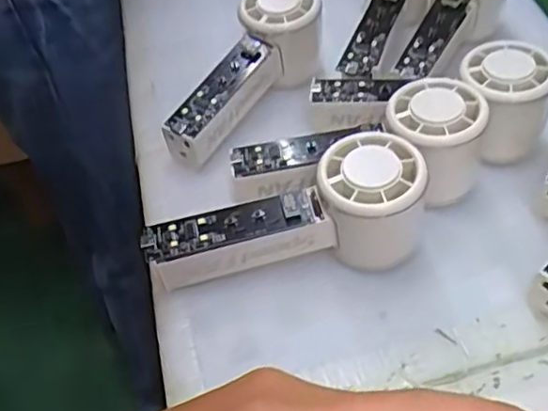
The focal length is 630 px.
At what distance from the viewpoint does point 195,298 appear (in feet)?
1.177

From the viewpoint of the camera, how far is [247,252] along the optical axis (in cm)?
34.3

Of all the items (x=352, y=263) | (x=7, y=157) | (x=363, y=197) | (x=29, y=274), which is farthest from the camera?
(x=29, y=274)

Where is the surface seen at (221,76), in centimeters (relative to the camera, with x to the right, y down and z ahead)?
(-3.5, -8.6, 42.4)

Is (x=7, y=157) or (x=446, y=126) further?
(x=7, y=157)

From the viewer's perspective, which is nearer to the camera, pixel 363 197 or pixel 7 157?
pixel 363 197

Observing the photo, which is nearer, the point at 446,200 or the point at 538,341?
the point at 538,341

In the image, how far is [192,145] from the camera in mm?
404

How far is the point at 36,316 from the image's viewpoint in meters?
1.282

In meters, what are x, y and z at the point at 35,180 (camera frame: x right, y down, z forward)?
(-0.449, -0.048, 1.190)

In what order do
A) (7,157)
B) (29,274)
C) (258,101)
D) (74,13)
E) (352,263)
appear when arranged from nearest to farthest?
1. (352,263)
2. (258,101)
3. (74,13)
4. (7,157)
5. (29,274)

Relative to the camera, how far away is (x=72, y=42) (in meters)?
0.605

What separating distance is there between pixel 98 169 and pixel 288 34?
1.023 ft

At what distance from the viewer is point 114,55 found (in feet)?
2.082

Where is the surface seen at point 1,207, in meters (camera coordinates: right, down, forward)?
(-0.524, 0.004, 1.216)

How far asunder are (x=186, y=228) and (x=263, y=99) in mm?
151

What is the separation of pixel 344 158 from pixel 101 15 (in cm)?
38.7

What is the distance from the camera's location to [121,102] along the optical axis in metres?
0.636

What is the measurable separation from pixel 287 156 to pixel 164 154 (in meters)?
0.095

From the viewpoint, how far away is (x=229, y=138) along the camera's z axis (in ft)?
1.415

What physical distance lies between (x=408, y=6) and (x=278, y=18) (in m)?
0.129

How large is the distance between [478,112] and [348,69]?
0.109 m

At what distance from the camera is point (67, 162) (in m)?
0.679
